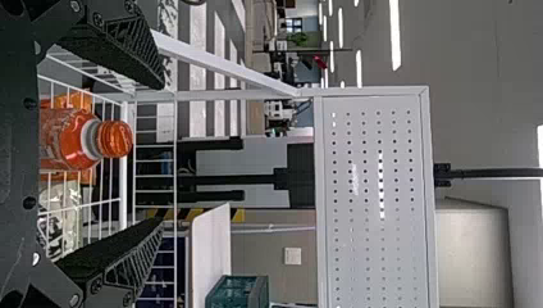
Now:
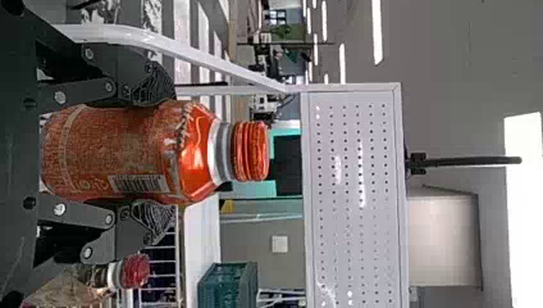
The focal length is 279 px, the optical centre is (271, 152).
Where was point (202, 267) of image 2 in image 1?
[211, 279]
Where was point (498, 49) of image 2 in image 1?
[530, 52]
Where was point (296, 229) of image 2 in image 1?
[310, 240]
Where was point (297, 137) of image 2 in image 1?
[312, 145]
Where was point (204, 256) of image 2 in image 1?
[213, 267]
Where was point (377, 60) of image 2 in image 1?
[395, 66]
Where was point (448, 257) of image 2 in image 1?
[475, 275]
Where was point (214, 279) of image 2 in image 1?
[223, 293]
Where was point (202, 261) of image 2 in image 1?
[211, 272]
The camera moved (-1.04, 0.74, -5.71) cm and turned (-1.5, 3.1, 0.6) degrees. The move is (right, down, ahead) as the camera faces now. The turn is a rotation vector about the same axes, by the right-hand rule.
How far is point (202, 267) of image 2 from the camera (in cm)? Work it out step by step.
Same point in image 1: (211, 279)
Lens distortion: small
Without the rotation = (211, 279) rotated by (1.5, -3.1, -0.6) degrees = (197, 273)
Shift in y = 273 - 267 = 6 px, too small to triangulate
Depth ≈ 139.6 cm
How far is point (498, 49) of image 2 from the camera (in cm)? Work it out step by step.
Same point in image 1: (530, 52)
Lens distortion: small
Without the rotation = (530, 52) rotated by (1.5, -3.1, -0.6) degrees = (504, 46)
Shift in x = 504 - 498 = 6 px, too small to triangulate
Depth ≈ 194.4 cm
